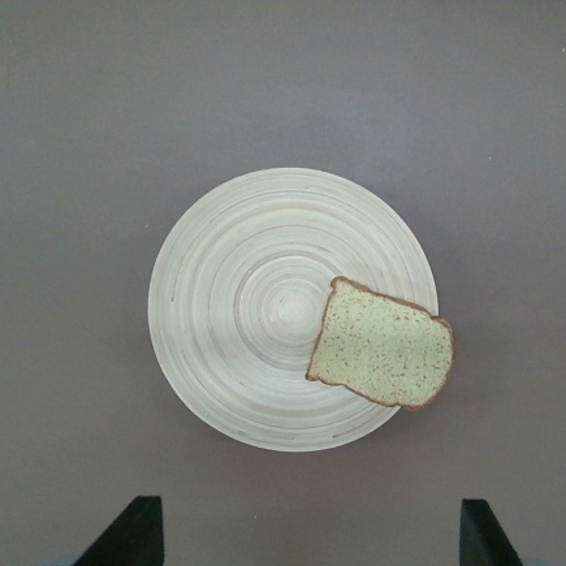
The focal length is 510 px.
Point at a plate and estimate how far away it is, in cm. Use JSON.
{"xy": [247, 263], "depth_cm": 53.6}
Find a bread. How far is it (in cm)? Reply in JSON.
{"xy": [381, 348], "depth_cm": 52.1}
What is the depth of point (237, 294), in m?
0.544
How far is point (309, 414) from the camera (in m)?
0.555
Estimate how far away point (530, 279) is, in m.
0.554
